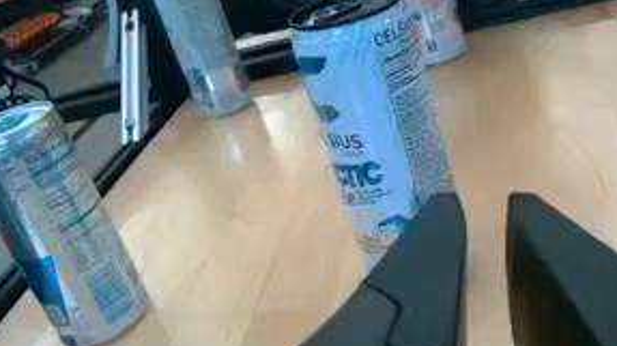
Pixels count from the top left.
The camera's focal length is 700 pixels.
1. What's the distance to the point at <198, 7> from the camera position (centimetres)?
about 66.9 centimetres
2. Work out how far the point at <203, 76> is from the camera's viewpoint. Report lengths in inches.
about 27.5 inches
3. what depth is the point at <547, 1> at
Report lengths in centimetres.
about 69.3 centimetres
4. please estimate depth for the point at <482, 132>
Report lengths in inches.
about 20.2 inches
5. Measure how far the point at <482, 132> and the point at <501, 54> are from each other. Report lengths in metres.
about 0.156 metres
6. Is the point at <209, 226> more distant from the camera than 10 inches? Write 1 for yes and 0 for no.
1
